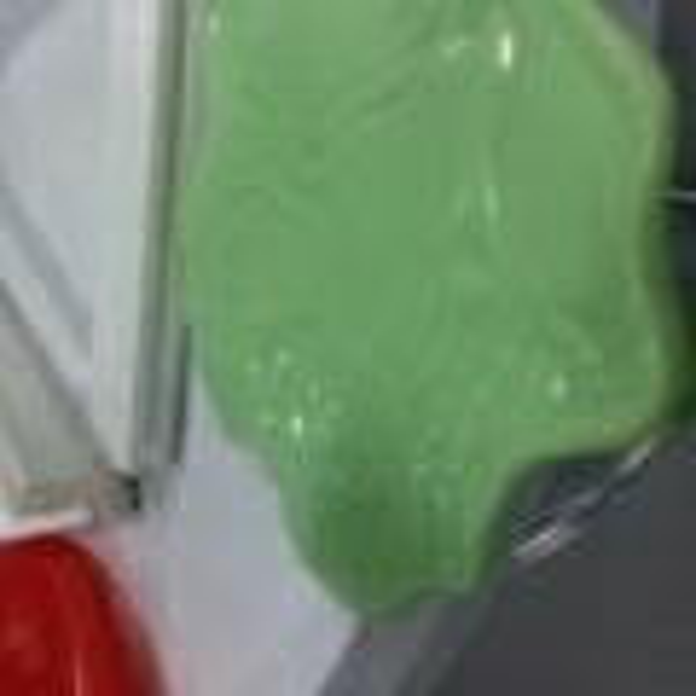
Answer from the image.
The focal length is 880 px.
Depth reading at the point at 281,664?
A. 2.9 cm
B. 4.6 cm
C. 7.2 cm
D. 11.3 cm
D
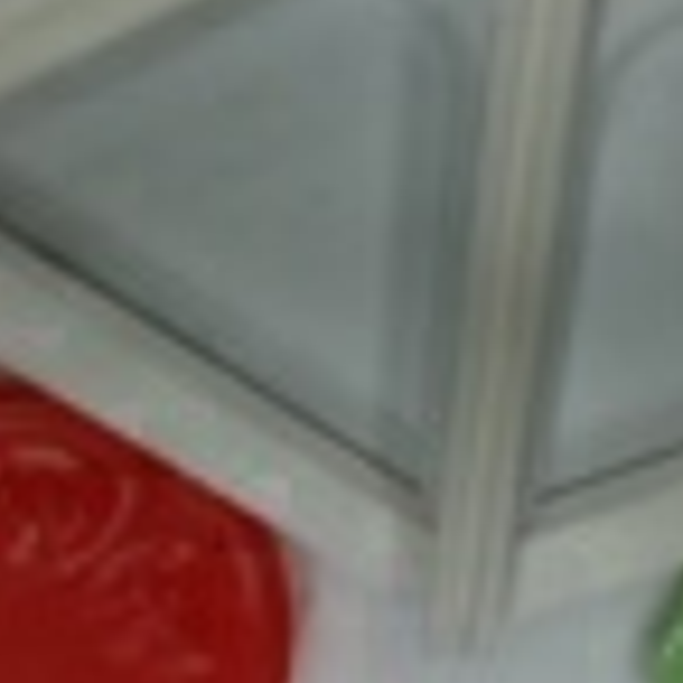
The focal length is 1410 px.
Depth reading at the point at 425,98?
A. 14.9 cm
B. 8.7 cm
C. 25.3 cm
A
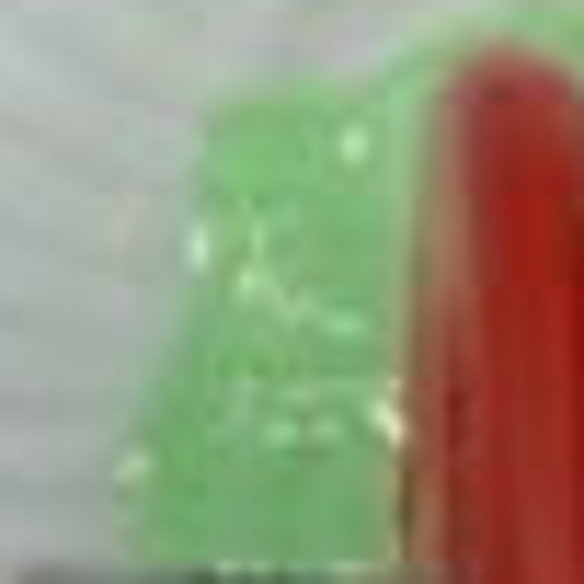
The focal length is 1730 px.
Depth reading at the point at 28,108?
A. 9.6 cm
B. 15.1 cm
B
